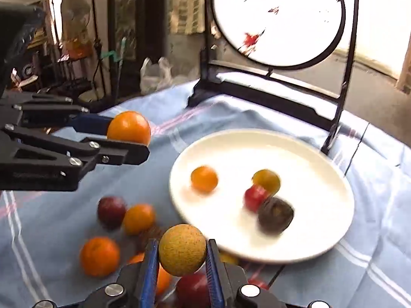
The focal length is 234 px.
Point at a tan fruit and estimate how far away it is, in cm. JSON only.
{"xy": [182, 250], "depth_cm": 11.2}
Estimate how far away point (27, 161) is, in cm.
10.2
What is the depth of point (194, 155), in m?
0.357
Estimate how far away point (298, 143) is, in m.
0.361
